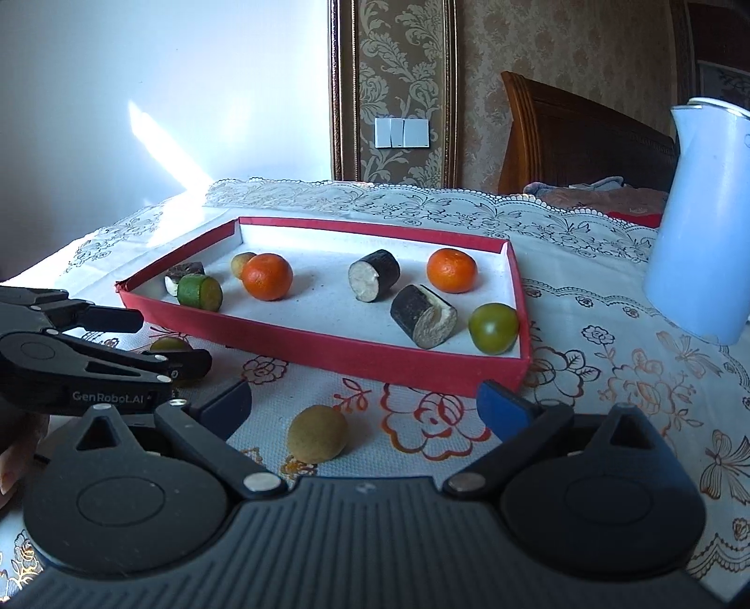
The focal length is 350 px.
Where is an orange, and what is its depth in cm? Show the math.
Location: (451, 269)
Endpoints: (427, 264), (475, 278)
Apparent size = √((475 − 427)² + (278 − 264)²) = 50 px
Actual size ≈ 4.3 cm
Depth = focal length × actual size ÷ apparent size = 350 × 4.3 ÷ 50 = 30.1 cm
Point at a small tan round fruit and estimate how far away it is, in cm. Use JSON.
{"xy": [316, 436], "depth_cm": 15.3}
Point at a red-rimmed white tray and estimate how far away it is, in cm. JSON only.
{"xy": [321, 254], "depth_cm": 37.5}
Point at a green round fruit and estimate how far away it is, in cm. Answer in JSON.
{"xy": [493, 324], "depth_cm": 21.2}
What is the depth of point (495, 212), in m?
0.529
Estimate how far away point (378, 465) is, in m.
0.158
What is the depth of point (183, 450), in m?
0.067
